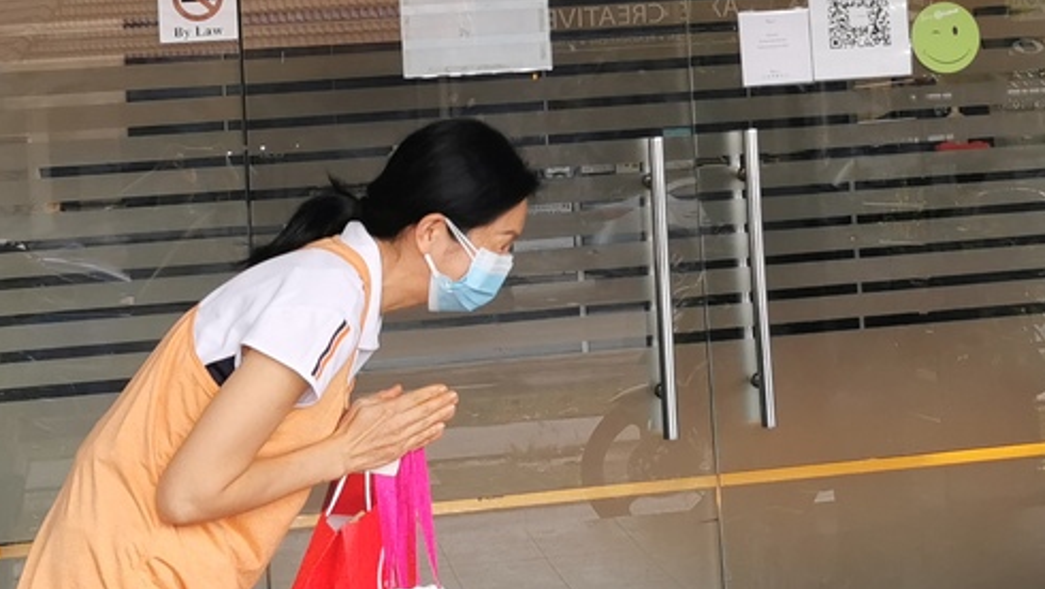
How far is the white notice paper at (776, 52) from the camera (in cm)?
494.5
